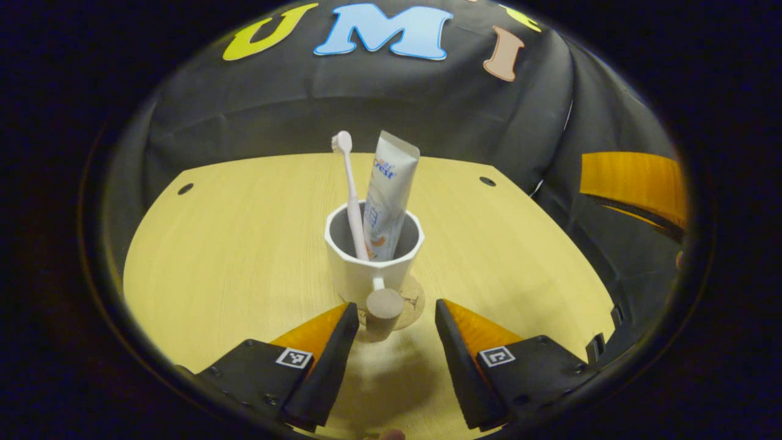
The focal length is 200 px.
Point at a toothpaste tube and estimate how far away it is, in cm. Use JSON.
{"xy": [389, 220], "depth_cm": 14.8}
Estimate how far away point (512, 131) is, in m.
0.549
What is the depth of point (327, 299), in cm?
20.8
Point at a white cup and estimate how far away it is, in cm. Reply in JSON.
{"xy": [354, 272], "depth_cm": 14.2}
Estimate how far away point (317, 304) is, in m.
0.200
